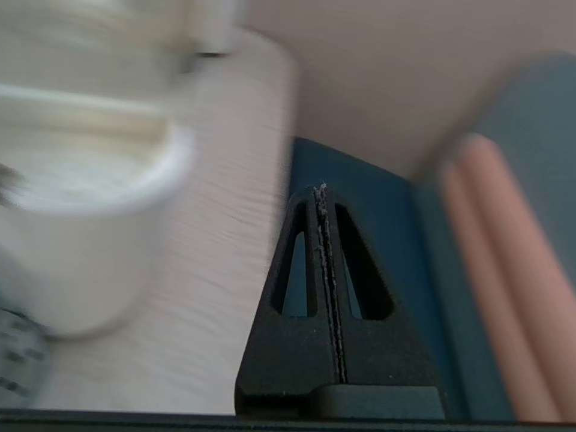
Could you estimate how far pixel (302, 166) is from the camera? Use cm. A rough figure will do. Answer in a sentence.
Pixel (302, 166) has a depth from the camera of 126 cm.
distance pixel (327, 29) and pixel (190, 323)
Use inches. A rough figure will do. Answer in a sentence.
Pixel (327, 29) and pixel (190, 323) are 35 in apart.
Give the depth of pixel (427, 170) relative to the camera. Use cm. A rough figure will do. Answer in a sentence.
Measured from the camera, pixel (427, 170) is 136 cm away.
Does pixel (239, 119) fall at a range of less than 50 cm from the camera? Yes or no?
no
